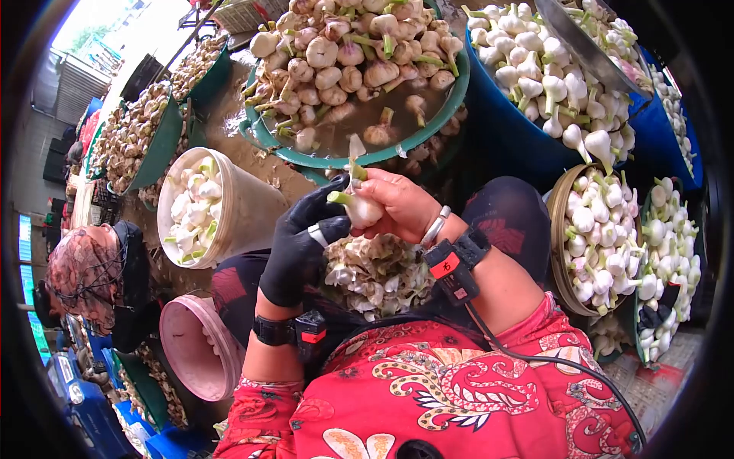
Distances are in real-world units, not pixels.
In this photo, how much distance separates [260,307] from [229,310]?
121mm

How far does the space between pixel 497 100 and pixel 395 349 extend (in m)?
0.506

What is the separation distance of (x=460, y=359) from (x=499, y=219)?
0.582 ft

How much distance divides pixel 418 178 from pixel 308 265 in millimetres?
389

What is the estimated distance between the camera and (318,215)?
0.933 ft

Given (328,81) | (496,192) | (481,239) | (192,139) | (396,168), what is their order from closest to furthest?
(481,239) < (496,192) < (328,81) < (396,168) < (192,139)

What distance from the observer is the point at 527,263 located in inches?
9.68

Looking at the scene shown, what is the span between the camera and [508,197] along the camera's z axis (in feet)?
0.864

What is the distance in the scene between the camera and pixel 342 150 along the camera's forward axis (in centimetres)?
43.6

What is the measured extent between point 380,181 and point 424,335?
0.698 ft

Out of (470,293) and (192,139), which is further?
(192,139)

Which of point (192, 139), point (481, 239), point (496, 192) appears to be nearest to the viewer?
point (481, 239)

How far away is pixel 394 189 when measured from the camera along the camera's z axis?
259 mm

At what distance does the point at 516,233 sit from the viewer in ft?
0.833

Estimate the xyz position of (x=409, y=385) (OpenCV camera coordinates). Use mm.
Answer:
(41, 151, 175)

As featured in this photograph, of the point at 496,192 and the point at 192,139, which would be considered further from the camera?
the point at 192,139

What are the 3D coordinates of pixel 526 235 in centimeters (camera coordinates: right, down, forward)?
(20.4, 1.8, 24.6)

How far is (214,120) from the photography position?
94.6 centimetres

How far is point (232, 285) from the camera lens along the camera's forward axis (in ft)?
1.059

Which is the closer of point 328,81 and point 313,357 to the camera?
point 313,357

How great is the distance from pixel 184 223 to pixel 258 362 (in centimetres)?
41.8

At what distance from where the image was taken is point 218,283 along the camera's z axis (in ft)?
1.058

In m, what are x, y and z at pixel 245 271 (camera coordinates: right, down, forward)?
(-0.197, 0.083, 0.346)
